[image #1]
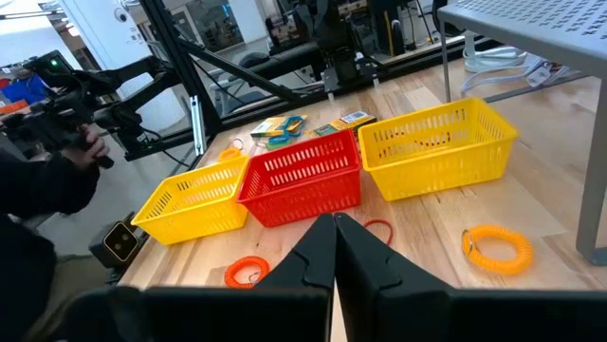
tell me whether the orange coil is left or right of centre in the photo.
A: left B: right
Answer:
B
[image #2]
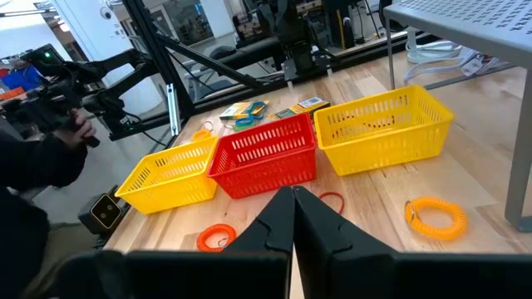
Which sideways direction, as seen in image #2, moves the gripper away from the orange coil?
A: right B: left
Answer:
B
